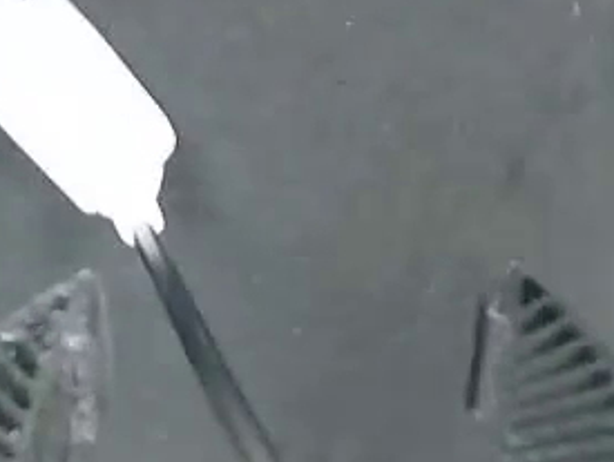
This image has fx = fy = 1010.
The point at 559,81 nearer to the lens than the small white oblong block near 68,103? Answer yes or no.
no
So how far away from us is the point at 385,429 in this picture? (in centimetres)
31.8
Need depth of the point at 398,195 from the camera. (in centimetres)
29.5
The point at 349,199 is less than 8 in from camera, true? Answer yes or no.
no
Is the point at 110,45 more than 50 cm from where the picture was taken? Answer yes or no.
no
